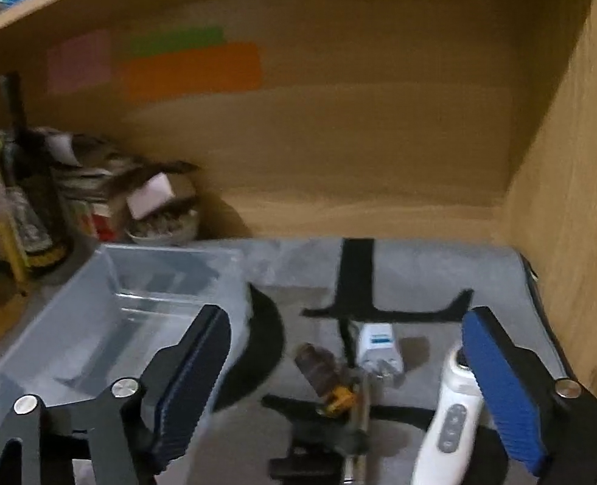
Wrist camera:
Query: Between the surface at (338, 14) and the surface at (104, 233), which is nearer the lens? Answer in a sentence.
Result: The surface at (338, 14) sits closer.
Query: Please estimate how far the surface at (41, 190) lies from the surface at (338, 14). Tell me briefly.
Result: About 16.5in apart.
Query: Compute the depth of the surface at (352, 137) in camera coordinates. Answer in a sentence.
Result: I'd estimate 18.0in.
